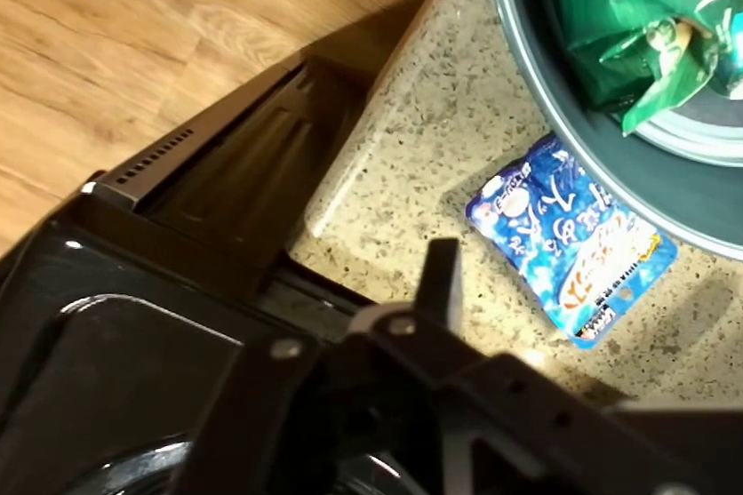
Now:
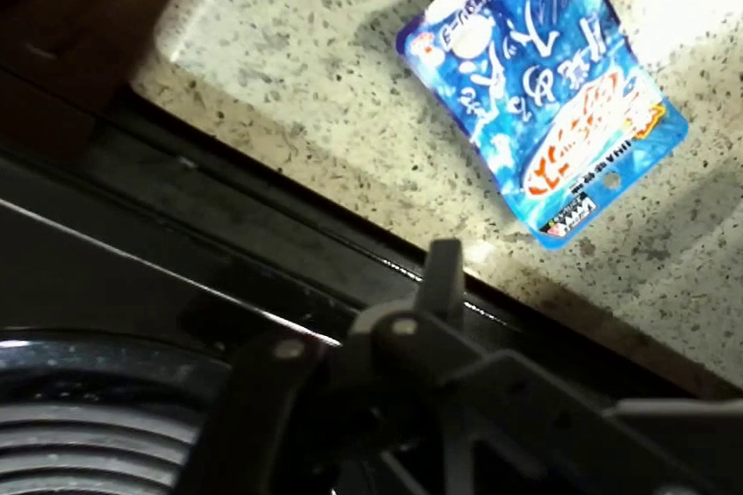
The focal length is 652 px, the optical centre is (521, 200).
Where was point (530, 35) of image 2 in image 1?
[555, 198]
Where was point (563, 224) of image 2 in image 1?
[593, 329]
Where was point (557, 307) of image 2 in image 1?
[595, 397]
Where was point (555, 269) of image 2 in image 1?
[591, 366]
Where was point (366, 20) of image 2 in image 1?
[443, 197]
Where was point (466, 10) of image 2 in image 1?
[510, 185]
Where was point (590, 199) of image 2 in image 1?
[611, 309]
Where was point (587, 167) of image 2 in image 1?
[606, 285]
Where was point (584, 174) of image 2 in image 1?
[604, 290]
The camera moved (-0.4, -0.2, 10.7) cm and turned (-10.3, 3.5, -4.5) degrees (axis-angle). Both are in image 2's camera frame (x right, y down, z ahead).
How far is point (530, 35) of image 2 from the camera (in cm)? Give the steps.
Match in image 1: (555, 198)
Lens distortion: small
With the camera's turn undone = (555, 198) rotated by (10.3, -3.5, 4.5) degrees = (520, 81)
Parallax in y = 81 - 35 = 46 px
Pixels from centre = 81 - 200 = -119 px
Depth = (focal length * move down - pixels from centre * move ahead) / parallax = (652 * (-0.2) - (-119) * 10.7) / 46 = (-130.4 - (-1273.3)) / 46 = 1142.9 / 46 = 24.8 cm
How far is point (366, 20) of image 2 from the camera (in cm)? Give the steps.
Match in image 1: (443, 197)
Lens distortion: small
With the camera's turn undone = (443, 197) rotated by (10.3, -3.5, 4.5) degrees = (406, 70)
Parallax in y = 70 - 20 = 50 px
Pixels from centre = 70 - 200 = -130 px
Depth = (focal length * move down - pixels from centre * move ahead) / parallax = (652 * (-0.2) - (-130) * 10.7) / 50 = (-130.4 - (-1391)) / 50 = 1260.6 / 50 = 25.2 cm
